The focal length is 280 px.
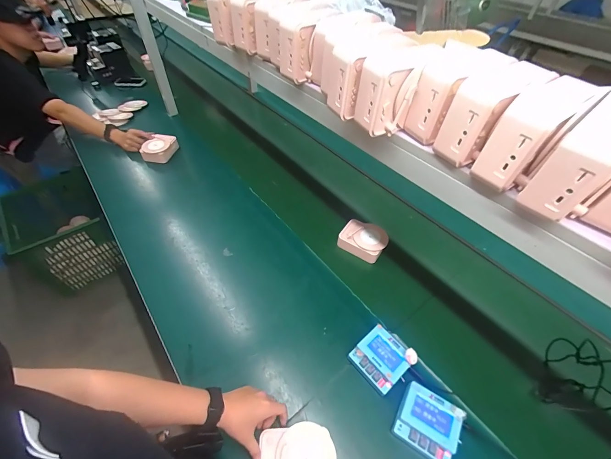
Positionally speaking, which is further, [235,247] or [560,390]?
[235,247]

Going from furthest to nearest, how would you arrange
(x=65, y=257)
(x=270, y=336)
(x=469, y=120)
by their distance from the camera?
(x=65, y=257)
(x=270, y=336)
(x=469, y=120)

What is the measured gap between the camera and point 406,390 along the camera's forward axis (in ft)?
1.843

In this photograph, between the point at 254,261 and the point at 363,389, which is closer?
the point at 363,389

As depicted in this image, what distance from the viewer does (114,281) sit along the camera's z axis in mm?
1566

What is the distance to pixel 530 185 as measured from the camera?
290 mm

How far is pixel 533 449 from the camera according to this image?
1.833ft

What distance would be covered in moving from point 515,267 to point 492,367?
315mm

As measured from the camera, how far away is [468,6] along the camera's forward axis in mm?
1129

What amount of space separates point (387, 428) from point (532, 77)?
617 millimetres

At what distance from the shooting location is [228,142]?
1.228 m

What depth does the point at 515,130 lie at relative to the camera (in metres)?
0.282

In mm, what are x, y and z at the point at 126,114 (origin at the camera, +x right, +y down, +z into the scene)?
(-841, -542, 1315)

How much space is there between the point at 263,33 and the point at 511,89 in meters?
0.459

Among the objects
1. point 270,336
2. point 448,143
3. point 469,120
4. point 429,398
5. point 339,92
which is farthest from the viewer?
point 270,336

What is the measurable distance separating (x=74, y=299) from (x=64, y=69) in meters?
1.279

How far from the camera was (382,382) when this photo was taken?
1.887ft

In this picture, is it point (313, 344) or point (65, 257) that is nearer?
point (313, 344)

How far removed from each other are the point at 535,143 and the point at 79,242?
1748 millimetres

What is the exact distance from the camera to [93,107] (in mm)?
1420

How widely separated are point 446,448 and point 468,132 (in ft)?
1.750

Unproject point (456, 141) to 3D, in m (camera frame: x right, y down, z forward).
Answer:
(0.184, -0.107, 0.341)

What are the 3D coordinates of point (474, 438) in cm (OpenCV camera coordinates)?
(32.7, 40.4, 54.2)
